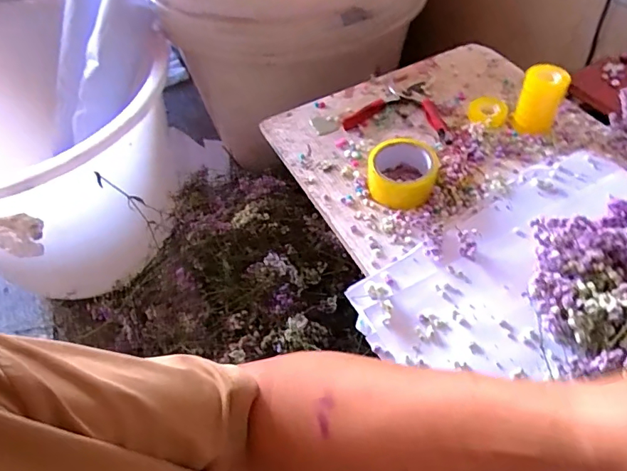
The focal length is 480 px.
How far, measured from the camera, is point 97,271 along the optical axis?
1.173 meters

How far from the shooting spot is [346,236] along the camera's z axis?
0.672 meters

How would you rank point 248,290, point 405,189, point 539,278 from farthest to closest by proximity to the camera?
point 248,290 → point 405,189 → point 539,278

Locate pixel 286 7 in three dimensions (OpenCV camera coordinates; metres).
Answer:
(-0.056, -0.466, 0.985)

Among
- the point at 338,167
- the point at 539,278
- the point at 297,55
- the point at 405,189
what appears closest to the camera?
the point at 539,278

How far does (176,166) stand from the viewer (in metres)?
1.351

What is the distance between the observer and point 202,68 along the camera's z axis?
1.128 metres

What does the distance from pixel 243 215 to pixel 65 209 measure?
0.363 meters

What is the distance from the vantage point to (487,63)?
0.919 meters

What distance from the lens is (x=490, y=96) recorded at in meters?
0.842

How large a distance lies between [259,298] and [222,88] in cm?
55.2

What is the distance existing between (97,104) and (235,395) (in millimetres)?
1080

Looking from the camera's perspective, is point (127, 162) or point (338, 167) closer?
point (338, 167)

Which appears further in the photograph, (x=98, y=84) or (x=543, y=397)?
(x=98, y=84)

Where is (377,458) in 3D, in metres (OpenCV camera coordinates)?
(0.039, 0.138, 0.297)

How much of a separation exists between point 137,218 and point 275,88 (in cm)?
45.5

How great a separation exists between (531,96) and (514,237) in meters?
0.249

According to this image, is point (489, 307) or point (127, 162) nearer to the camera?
point (489, 307)

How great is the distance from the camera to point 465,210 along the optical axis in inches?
26.94

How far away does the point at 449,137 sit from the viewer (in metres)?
0.770

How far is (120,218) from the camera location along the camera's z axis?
1045 millimetres

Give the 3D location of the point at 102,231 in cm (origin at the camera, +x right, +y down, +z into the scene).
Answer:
(-46.9, -0.9, 106.1)

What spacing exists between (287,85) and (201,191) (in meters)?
0.352
